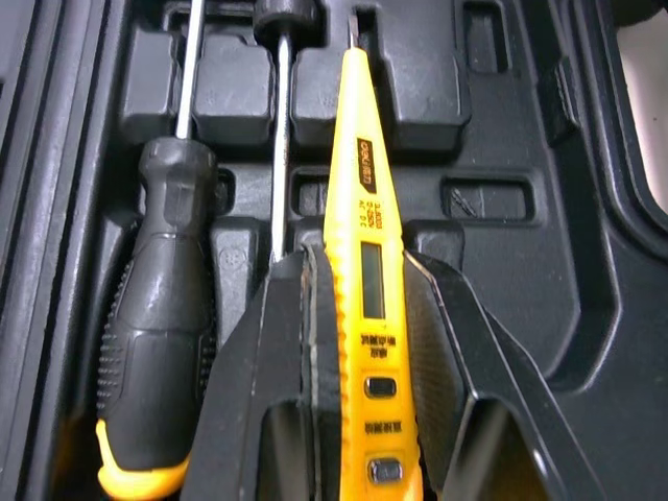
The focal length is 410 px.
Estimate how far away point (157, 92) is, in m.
0.110
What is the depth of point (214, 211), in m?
0.108
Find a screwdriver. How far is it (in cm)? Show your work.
Location: (362, 223)
Endpoints: (330, 261), (402, 256)
Span in pixels = √((402 - 330)² + (261 - 256)²) = 72 px
Physical span ≈ 1.7 cm
Distance from the camera = focal length · physical span / span in pixels = 410 · 1.7 / 72 = 9.7 cm
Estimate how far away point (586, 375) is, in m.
0.098
